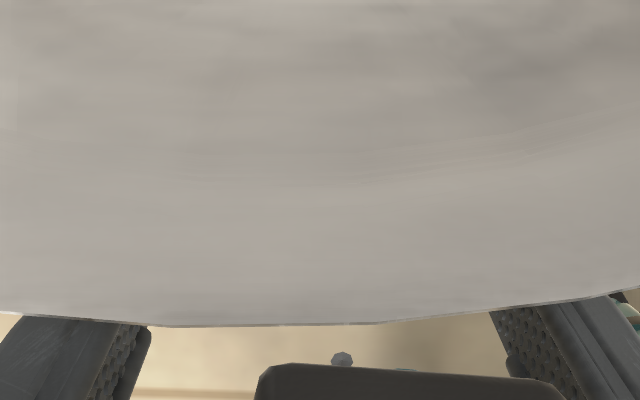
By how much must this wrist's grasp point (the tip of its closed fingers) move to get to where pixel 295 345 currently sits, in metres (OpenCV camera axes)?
(-0.024, 0.107, 0.303)

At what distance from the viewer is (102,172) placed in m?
0.077

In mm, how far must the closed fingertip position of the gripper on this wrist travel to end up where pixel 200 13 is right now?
94

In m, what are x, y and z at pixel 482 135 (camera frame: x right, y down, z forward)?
(0.024, -0.010, 0.082)

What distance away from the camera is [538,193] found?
0.073 m

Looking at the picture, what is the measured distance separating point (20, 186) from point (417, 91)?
0.069 m

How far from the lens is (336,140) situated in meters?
0.088

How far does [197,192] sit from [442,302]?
36 mm

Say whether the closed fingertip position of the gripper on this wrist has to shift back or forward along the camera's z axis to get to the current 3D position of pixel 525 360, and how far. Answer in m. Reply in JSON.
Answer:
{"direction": "back", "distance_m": 0.022}

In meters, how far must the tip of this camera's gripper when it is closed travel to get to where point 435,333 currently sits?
0.328

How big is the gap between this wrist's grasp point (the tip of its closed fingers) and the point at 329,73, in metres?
0.055

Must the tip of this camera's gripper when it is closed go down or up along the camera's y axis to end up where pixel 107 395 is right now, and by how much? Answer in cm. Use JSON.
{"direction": "down", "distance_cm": 2.5}

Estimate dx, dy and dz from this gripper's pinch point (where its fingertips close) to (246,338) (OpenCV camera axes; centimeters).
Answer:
(-6.5, 10.0, 29.9)

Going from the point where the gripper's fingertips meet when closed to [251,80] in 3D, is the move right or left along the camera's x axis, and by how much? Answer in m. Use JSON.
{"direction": "left", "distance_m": 0.019}

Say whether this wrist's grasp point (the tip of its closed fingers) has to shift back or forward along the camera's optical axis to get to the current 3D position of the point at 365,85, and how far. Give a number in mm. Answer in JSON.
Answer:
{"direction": "back", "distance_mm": 44}

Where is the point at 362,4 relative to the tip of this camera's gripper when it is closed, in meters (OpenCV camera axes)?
(0.012, -0.090, 0.051)

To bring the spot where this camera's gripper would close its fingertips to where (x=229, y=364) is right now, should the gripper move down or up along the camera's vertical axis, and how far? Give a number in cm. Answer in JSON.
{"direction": "down", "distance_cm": 12.5}

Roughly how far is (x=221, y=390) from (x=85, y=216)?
447 mm

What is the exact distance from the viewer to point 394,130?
0.292 ft

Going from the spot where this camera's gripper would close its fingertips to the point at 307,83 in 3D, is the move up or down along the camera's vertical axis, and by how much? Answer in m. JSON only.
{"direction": "up", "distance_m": 0.040}
